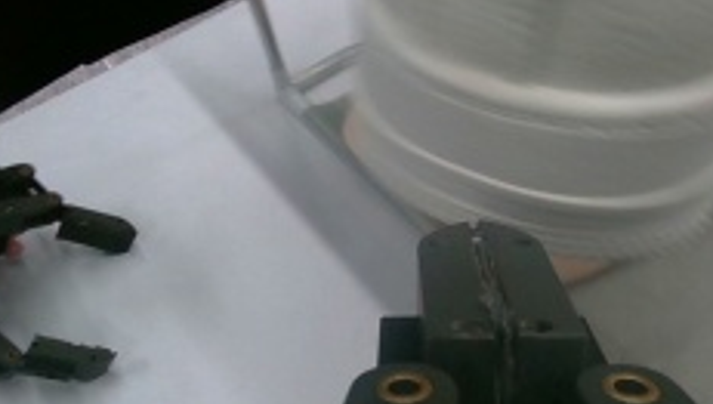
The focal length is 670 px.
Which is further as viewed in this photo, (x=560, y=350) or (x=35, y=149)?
(x=35, y=149)

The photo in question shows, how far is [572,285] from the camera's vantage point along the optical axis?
34.1 centimetres

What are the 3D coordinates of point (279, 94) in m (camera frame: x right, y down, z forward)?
(-0.051, -0.073, 0.469)

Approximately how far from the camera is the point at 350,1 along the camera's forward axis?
525mm

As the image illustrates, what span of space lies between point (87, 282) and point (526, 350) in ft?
1.220

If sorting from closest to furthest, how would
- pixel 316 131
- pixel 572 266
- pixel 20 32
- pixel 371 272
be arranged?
pixel 572 266
pixel 371 272
pixel 316 131
pixel 20 32

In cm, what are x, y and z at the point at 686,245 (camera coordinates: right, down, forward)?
(17.6, 2.3, 34.2)

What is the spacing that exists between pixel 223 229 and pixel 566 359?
1.144 feet

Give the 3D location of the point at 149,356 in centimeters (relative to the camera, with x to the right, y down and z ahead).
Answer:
(-11.0, 8.3, 36.5)

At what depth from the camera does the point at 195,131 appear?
1.535 feet

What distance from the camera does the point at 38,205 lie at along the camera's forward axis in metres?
0.374

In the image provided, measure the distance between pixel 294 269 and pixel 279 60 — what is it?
151 mm

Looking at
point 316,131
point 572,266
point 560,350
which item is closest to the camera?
point 560,350

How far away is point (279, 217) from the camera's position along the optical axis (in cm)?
40.7

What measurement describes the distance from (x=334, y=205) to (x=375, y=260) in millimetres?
48

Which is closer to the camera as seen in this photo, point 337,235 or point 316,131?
point 337,235

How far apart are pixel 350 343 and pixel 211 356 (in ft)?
0.244

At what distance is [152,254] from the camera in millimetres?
408

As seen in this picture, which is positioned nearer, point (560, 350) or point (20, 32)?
point (560, 350)

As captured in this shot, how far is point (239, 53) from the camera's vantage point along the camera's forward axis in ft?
1.677

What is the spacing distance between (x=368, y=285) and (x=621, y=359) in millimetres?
136

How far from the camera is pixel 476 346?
0.256ft

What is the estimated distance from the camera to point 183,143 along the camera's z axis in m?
0.463
